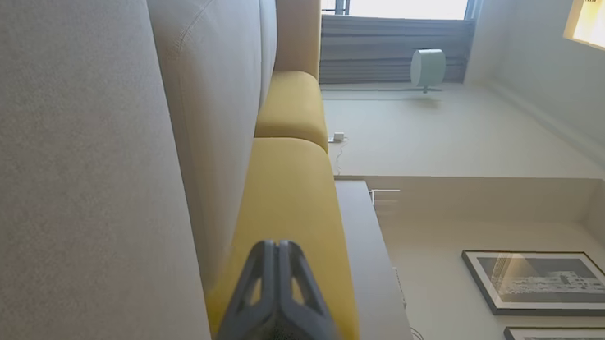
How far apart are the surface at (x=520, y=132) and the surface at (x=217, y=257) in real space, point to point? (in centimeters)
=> approx. 268.8 cm
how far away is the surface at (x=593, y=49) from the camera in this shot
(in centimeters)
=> approx. 277.9 cm
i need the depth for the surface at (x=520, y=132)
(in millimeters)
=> approx. 2903 mm
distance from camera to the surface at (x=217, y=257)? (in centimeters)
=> approx. 86.0 cm
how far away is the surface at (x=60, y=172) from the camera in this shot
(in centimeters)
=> approx. 20.9 cm
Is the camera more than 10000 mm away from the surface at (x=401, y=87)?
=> no
